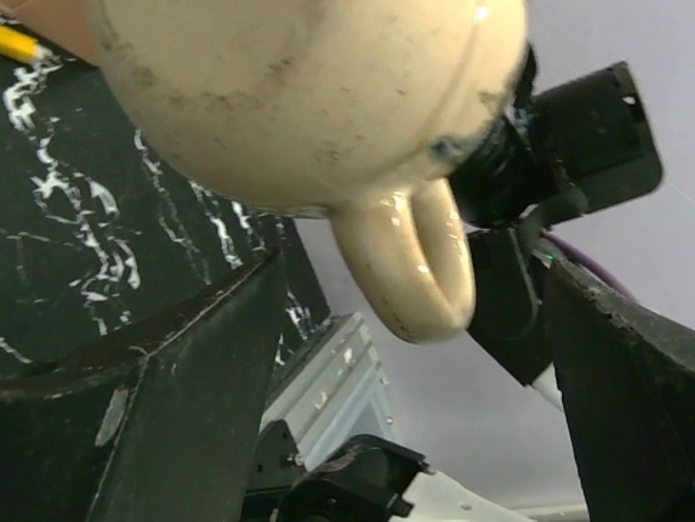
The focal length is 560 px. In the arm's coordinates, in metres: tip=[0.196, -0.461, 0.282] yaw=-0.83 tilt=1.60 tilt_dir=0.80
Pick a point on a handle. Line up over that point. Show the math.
Handle: at (408, 268)
Spot straight below the gripper: (411, 271)
Gap right in the picture: about -0.019 m
Gap up in the picture: about -0.014 m
Picture right, in the arm's axes = (cos(yaw), sin(yaw)) = (cos(-0.83), sin(-0.83)) = (0.675, -0.738)
Picture up, in the arm's axes = (-sin(yaw), cos(yaw)) = (0.738, 0.675)
Move = gap right * picture right + gap up * picture up = -0.019 * (0.675, -0.738) + (-0.014) * (0.738, 0.675) = (-0.023, 0.005) m
Goal = tip + move = (0.196, -0.461) + (-0.023, 0.005) = (0.173, -0.456) m
Distance to move = sqrt((-0.023)^2 + 0.005^2) = 0.024 m
Lined up already (within 0.02 m)? 0.024 >= 0.02, so no
